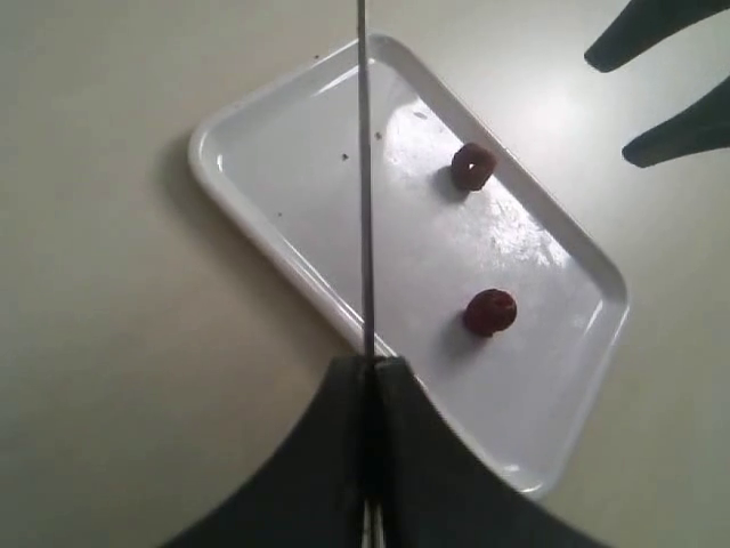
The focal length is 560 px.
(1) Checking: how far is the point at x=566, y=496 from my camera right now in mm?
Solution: 304
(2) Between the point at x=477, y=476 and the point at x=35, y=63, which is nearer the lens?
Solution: point at x=477, y=476
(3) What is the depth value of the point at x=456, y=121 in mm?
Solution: 385
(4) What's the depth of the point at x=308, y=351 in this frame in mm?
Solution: 270
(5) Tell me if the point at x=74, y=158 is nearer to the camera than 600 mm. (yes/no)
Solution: Yes.
